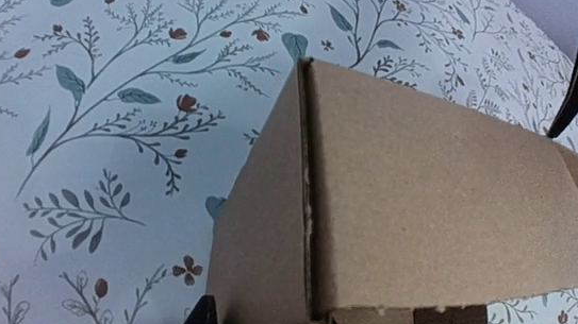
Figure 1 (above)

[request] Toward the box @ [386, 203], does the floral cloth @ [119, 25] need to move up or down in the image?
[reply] Down.
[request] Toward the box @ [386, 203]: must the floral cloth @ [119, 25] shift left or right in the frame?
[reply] Right.
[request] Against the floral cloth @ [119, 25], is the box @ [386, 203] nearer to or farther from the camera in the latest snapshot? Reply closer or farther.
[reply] Closer.
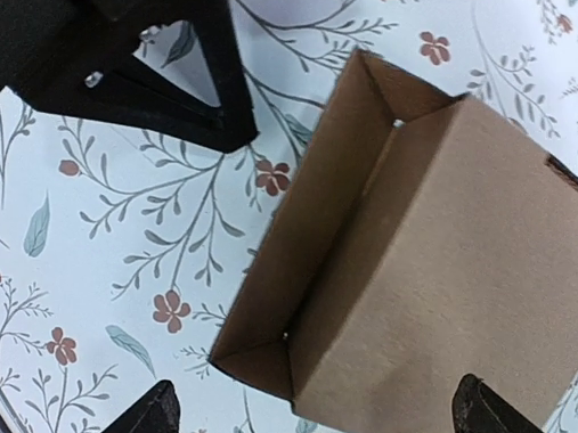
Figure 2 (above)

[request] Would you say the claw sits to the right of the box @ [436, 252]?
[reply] No.
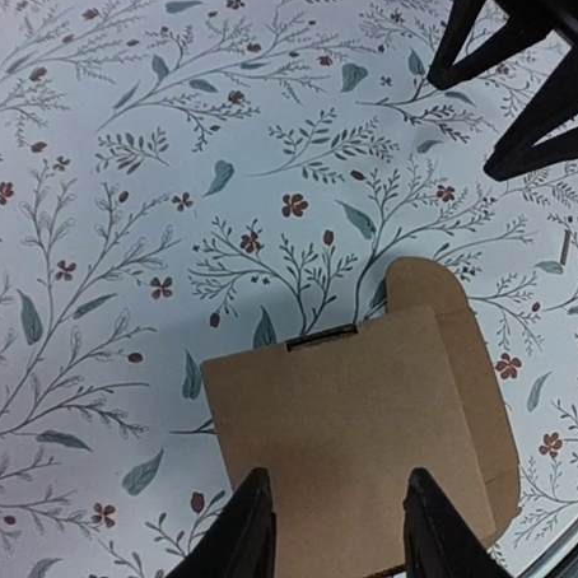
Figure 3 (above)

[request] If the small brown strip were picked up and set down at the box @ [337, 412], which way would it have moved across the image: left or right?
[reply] Left.
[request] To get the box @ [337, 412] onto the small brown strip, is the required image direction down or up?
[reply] Up.
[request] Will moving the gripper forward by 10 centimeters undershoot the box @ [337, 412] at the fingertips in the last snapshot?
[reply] No.
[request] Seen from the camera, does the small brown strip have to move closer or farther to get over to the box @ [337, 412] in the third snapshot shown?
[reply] Closer.
